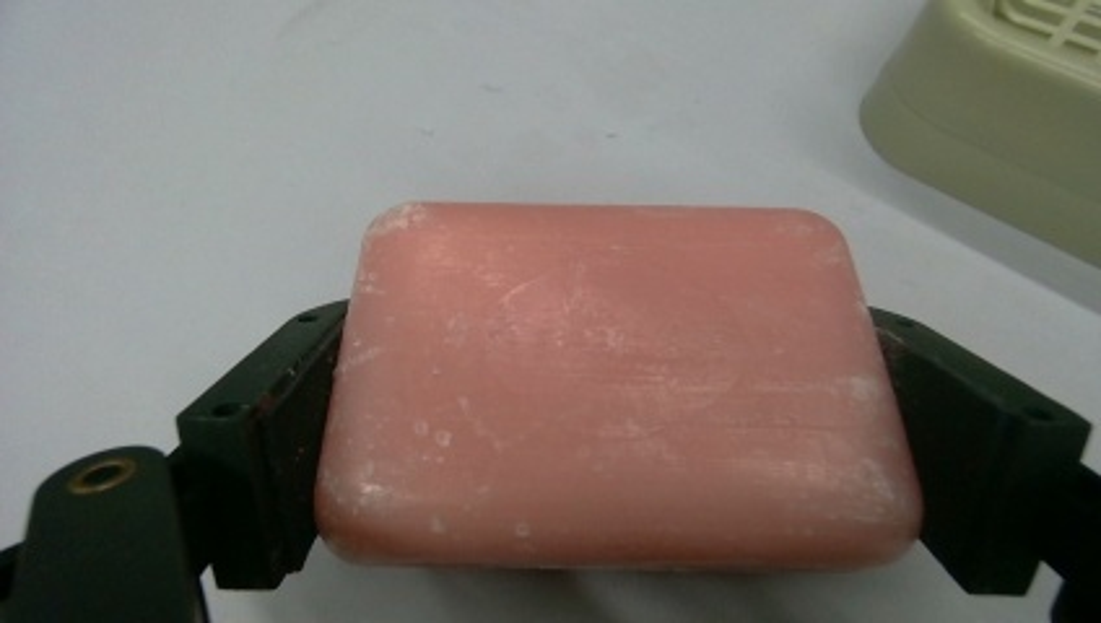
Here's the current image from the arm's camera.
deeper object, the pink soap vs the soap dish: soap dish
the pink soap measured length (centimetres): 7.2
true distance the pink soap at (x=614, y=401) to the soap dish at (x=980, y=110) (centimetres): 10.5
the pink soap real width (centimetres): 4.9
